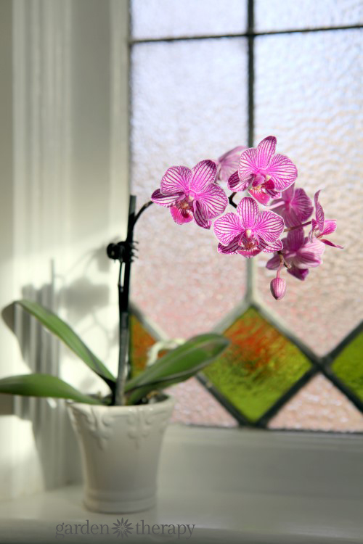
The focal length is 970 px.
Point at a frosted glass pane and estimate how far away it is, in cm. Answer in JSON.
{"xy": [184, 136], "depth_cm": 112.5}
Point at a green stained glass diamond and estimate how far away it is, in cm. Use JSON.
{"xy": [255, 365], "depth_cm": 110.1}
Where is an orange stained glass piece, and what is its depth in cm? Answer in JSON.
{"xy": [139, 344], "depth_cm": 113.1}
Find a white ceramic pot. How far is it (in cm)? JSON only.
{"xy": [120, 453], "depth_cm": 97.9}
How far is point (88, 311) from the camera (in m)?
1.102
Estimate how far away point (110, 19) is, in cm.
110.7
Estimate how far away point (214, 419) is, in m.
1.117
